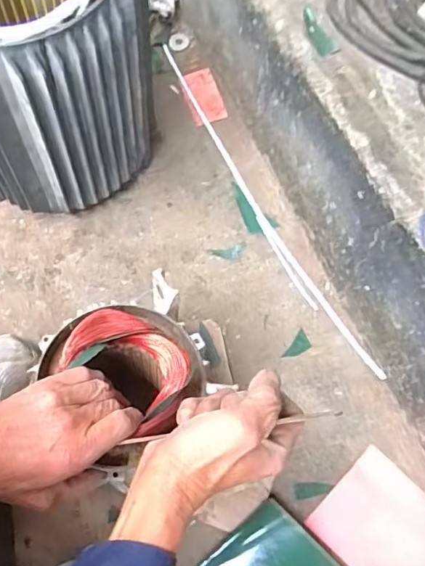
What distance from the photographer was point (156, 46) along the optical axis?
32.40 inches

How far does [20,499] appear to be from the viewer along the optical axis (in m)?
0.34

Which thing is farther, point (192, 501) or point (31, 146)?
point (31, 146)

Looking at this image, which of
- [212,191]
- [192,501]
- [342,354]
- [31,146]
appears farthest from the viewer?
[212,191]

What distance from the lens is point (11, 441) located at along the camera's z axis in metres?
0.35

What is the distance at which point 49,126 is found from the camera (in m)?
0.54

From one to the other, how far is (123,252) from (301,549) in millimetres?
416

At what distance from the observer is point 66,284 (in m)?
0.66

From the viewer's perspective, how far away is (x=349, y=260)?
633mm

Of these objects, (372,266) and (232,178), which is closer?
(372,266)

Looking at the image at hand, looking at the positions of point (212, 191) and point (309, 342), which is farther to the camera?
point (212, 191)

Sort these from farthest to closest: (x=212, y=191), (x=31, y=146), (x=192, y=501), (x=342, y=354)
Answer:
(x=212, y=191) > (x=342, y=354) > (x=31, y=146) > (x=192, y=501)

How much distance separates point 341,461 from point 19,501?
0.39 meters

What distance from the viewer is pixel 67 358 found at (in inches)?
16.90

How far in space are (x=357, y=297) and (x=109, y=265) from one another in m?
0.31

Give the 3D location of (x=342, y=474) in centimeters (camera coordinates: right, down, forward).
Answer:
(14.7, 22.2, 58.7)

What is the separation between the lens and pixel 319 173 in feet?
2.10

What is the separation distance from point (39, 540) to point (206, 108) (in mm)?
626

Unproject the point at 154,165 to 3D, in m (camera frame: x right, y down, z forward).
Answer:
(-0.086, -0.162, 0.741)

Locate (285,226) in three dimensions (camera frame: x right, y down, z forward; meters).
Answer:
(0.093, -0.071, 0.718)

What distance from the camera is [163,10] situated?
0.83 m

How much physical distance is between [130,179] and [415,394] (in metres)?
0.45

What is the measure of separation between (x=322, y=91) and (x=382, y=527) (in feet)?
1.57
